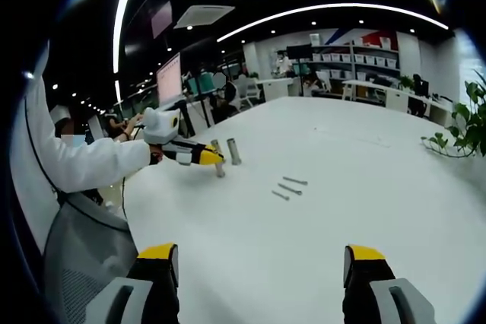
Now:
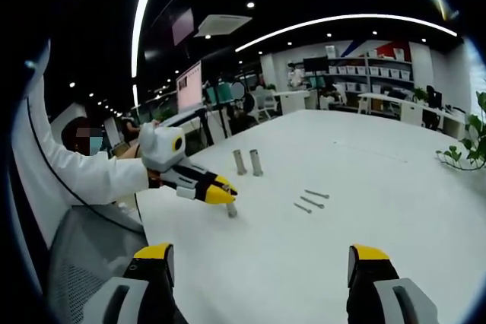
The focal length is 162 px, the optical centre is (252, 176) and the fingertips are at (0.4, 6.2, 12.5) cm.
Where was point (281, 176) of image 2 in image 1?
[260, 164]
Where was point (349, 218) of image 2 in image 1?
[329, 205]
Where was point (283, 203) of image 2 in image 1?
[262, 191]
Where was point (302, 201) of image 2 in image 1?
[279, 188]
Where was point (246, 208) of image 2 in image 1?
[226, 196]
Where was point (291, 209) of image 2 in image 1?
[270, 197]
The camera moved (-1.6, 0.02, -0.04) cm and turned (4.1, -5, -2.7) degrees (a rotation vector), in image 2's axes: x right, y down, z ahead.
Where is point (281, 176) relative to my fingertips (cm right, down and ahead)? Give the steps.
In image 1: (260, 164)
Lens distortion: small
Corrected for the turn = (260, 164) rotated by (-4.1, 5, 2.7) degrees = (275, 176)
Parallax in x = 275 − 281 = -6 px, too small to triangulate
Depth by eye ≈ 37.7 cm
Right of the camera = (x − centre x) × depth ÷ focal length = (281 − 252) × 37.7 ÷ 162 = 6.7 cm
Down from the camera = (y − centre y) × depth ÷ focal length = (176 − 176) × 37.7 ÷ 162 = 0.0 cm
From the fingertips = (right, down, depth) − fingertips = (6.7, 0.0, 37.7) − (0.4, 6.2, 12.5) = (6.3, -6.2, 25.2) cm
Would the fingertips close on that exact spot? no
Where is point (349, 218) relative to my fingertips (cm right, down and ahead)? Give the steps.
In image 1: (329, 205)
Lens distortion: too large to triangulate
Depth by eye ≈ 22.6 cm
Right of the camera ≈ 15.9 cm
Down from the camera ≈ 6.9 cm
From the fingertips = (right, down, depth) − fingertips = (15.9, 6.9, 22.6) − (0.4, 6.2, 12.5) = (15.5, 0.7, 10.1) cm
Would the fingertips close on that exact spot? no
